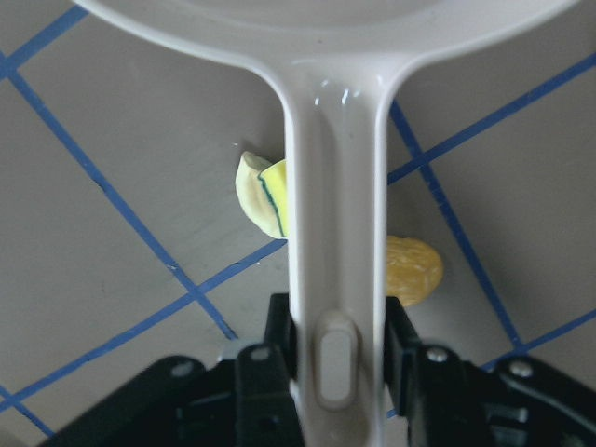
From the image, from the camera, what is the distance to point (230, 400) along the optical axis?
10.1 centimetres

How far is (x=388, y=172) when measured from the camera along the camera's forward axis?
365 millimetres

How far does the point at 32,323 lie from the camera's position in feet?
1.29

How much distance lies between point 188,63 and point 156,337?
0.798 feet

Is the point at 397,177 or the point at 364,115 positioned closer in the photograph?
the point at 364,115

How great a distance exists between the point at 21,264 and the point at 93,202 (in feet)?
0.29

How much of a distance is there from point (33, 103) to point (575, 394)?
38.6cm

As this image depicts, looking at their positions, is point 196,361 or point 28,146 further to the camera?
point 28,146

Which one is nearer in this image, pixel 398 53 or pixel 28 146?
pixel 398 53

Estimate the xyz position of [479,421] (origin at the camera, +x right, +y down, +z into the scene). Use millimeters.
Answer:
(34, 39, 84)

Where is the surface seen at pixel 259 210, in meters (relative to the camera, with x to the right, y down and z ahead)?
(-0.033, -0.009, 0.330)

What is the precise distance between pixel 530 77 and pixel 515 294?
7.61 inches

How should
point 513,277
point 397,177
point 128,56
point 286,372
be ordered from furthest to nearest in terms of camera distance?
point 513,277 > point 397,177 > point 128,56 > point 286,372

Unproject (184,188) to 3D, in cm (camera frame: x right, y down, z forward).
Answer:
(-9.8, -2.8, 36.0)

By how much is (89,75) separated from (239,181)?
0.462 ft

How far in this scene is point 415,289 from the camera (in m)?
0.37

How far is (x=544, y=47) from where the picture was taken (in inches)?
13.45

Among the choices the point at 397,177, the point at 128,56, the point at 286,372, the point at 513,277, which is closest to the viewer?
the point at 286,372

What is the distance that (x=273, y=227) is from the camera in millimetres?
331

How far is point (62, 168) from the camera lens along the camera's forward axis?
35.2 cm

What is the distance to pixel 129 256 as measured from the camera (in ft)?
1.23

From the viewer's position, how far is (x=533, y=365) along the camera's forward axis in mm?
105

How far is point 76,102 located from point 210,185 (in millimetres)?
121
